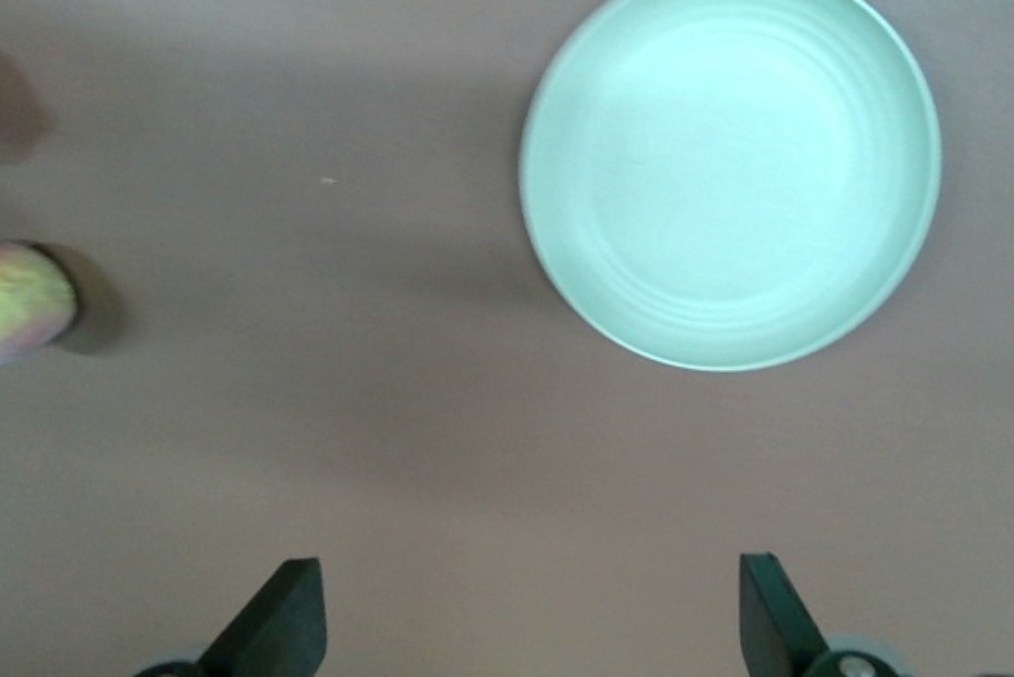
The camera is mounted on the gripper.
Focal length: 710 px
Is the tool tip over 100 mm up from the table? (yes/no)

yes

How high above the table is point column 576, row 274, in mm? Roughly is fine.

approx. 16 mm

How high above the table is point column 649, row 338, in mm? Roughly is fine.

approx. 16 mm

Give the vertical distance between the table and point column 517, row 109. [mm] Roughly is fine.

approx. 0 mm

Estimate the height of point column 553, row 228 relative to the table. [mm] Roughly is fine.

approx. 17 mm

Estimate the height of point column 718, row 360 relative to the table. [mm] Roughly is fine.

approx. 18 mm

